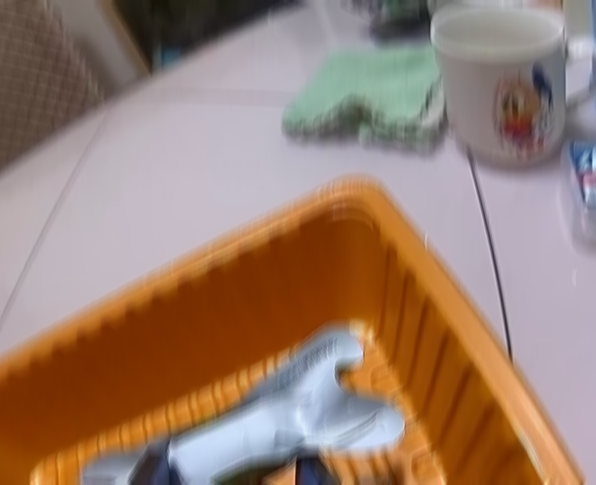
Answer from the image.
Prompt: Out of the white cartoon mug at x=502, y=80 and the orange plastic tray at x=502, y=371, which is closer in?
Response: The orange plastic tray

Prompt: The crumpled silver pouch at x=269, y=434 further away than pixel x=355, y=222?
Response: No

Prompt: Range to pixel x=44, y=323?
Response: Approx. 35.9 centimeters

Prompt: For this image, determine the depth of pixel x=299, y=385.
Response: Approx. 14.3 centimeters

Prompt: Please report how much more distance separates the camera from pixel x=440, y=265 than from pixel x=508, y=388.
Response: Approx. 4.3 centimeters

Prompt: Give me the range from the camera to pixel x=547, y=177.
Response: Approx. 31.1 centimeters

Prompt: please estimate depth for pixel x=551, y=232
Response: Approx. 28.1 centimeters

